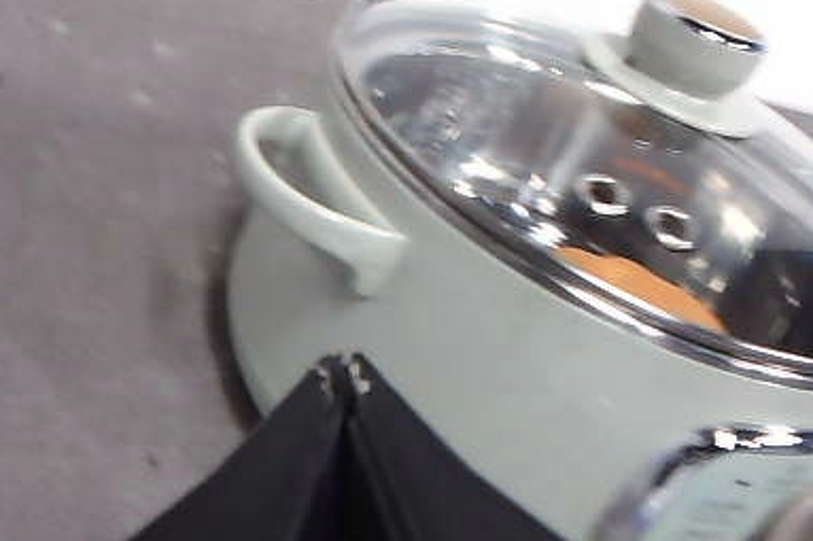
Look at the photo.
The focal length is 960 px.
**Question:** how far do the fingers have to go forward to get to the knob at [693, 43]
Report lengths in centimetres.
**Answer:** 20.4 cm ahead.

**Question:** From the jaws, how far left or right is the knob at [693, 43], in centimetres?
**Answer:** Estimate: 11.7 cm right.

